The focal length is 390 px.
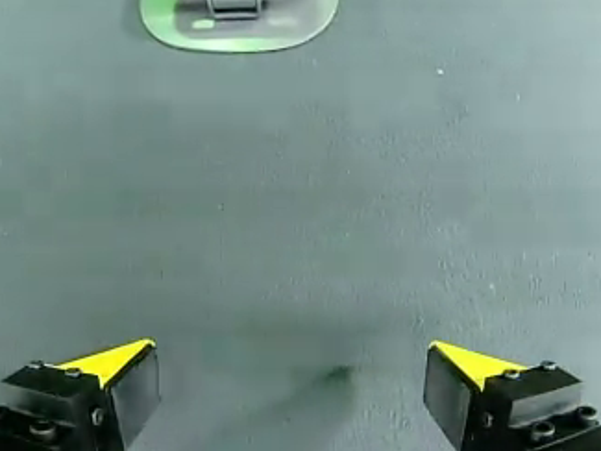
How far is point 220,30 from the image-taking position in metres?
0.134

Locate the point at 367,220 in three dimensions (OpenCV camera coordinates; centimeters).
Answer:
(2.3, -0.2, 13.2)

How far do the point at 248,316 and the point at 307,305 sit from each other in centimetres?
2.0

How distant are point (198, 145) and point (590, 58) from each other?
192 millimetres

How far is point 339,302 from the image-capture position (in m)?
0.130

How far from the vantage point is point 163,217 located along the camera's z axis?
5.04 inches

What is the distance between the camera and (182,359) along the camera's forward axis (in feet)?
0.411

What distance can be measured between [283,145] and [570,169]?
12.3 centimetres

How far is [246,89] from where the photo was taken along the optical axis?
0.133 metres

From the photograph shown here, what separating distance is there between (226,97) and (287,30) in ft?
0.117

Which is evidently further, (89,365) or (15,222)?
(15,222)

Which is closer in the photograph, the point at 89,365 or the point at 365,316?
the point at 89,365

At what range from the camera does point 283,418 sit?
12.6 centimetres

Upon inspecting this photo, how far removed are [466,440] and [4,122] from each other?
19.6 centimetres

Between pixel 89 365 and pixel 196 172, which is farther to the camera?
pixel 196 172

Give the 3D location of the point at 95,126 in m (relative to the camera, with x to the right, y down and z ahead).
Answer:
(-0.077, -0.036, 0.129)

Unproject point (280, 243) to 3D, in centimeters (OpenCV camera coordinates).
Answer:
(-0.7, 0.6, 13.0)

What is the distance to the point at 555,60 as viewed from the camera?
14.2 centimetres

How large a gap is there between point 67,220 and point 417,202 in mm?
127

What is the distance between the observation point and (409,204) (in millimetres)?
133

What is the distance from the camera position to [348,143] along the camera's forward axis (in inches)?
5.25
